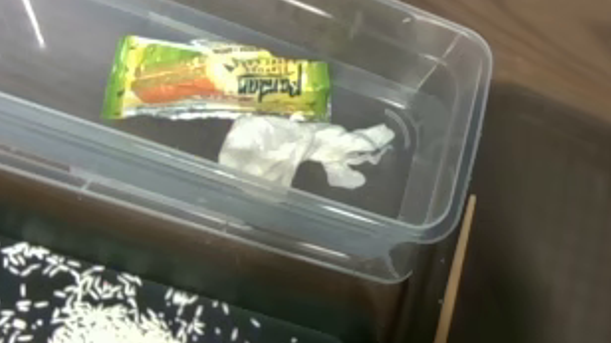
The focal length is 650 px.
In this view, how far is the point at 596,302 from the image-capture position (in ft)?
1.382

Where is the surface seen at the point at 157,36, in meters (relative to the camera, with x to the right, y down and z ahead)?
(-0.094, -0.089, 0.445)

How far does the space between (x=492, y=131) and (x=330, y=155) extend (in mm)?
131

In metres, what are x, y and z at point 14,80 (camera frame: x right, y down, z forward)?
(-0.173, -0.056, 0.426)

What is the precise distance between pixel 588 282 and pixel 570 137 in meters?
0.111

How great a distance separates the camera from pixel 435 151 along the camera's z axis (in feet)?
1.383

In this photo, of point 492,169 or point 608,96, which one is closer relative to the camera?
point 492,169

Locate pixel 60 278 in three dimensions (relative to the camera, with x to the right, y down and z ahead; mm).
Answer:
(-133, 60, 389)

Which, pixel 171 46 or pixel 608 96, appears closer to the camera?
pixel 171 46

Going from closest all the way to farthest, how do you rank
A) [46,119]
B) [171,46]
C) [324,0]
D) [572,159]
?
[46,119], [324,0], [171,46], [572,159]

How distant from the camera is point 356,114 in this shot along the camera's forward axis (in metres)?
0.444

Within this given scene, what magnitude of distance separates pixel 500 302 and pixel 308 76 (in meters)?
0.196

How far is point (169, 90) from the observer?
419mm

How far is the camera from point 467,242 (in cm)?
42.3

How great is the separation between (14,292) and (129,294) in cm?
5.8

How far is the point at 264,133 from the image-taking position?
402 mm

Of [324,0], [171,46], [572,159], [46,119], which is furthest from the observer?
[572,159]

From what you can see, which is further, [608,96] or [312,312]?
[608,96]

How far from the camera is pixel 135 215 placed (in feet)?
1.333

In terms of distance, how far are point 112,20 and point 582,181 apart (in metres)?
0.345

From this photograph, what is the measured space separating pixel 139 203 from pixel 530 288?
25.6 centimetres

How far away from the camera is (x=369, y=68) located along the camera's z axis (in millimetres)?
444

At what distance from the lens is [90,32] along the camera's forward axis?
442mm
